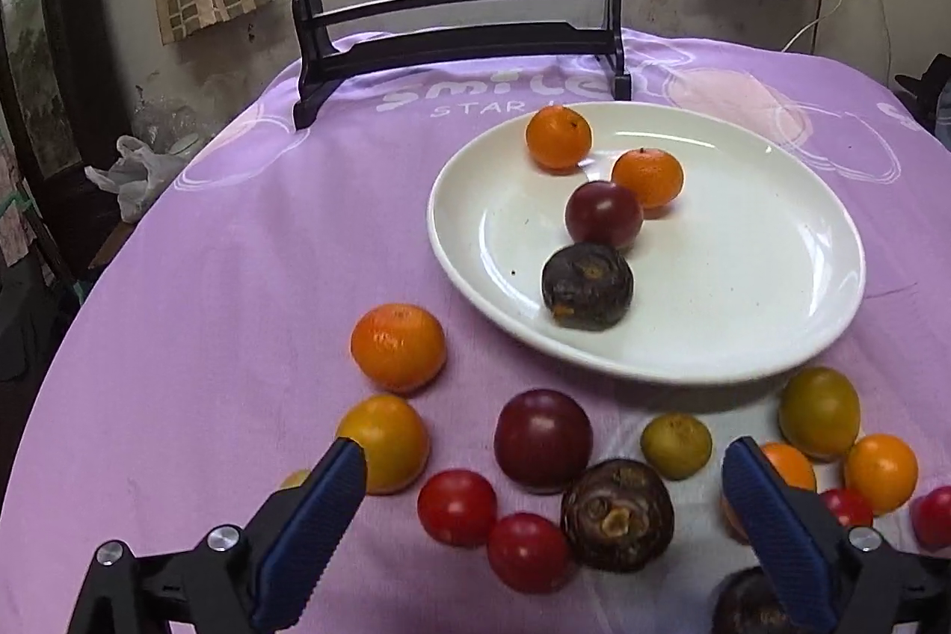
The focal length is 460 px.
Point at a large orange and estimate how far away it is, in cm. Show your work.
Position in the image: (398, 343)
Edges: (367, 313), (432, 378)
Apparent span = √((432 - 367)² + (378 - 313)²) = 92 px
True span ≈ 4.1 cm
Depth = focal length · true span / apparent span = 460 · 4.1 / 92 = 20.5 cm
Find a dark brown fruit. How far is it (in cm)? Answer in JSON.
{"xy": [618, 512], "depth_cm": 14.8}
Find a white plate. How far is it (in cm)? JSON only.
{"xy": [751, 276], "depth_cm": 24.3}
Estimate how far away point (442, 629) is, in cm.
13.7
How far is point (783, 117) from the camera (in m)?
0.385
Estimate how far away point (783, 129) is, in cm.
37.2
